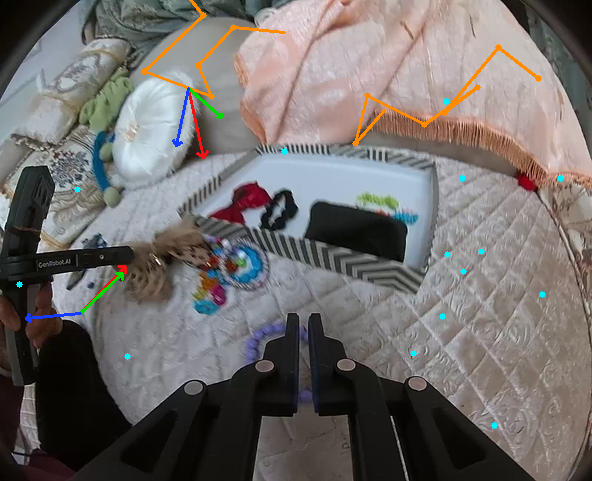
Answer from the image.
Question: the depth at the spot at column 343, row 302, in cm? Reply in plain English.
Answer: Approximately 19.7 cm.

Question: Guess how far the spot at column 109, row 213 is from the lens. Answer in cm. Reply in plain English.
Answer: 50.2 cm, roughly.

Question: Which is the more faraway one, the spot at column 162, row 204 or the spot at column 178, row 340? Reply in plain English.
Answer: The spot at column 162, row 204.

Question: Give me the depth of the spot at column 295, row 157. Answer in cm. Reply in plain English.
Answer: Depth: 39.9 cm.

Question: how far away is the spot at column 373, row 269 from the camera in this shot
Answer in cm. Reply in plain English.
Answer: 18.8 cm.

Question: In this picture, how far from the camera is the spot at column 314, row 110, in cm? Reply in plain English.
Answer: Roughly 40.9 cm.

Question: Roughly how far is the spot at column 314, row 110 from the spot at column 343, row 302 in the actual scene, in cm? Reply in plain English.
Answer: Somewhere around 41.7 cm.

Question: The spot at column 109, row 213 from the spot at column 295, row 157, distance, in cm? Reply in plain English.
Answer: Roughly 57.3 cm.

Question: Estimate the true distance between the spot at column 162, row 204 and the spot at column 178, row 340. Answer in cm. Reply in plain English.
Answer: Just about 35.7 cm.

